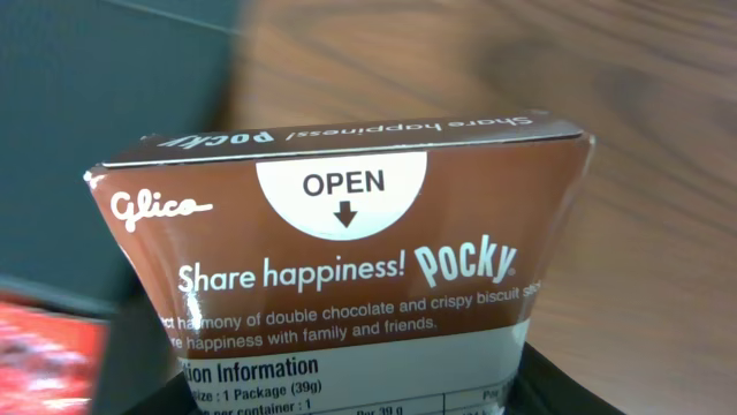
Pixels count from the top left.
Of the surface at (58, 377) and the surface at (551, 385), which one is farther from the camera?
=> The surface at (58, 377)
How far away does the surface at (147, 327) sit from the point where this was shot?
=> Approximately 20.6 cm
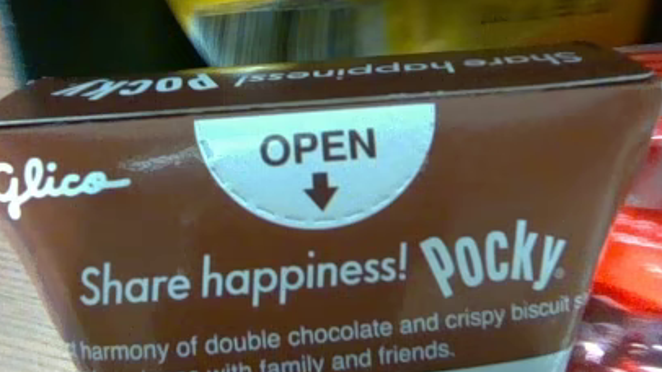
Of the surface at (424, 75) and the surface at (299, 17), which one is farther from the camera?
=> The surface at (299, 17)
How far away does the surface at (23, 333) sit from the point where this was shot?
=> Approximately 23.9 cm
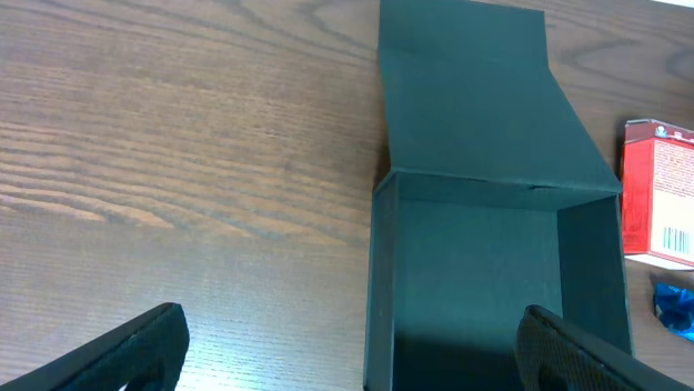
Of the surface at (221, 30) and the surface at (534, 138), which one is farther from the camera?
=> The surface at (221, 30)
How far away does the surface at (486, 293) sit from the point where this was shot?
=> Approximately 34.9 cm
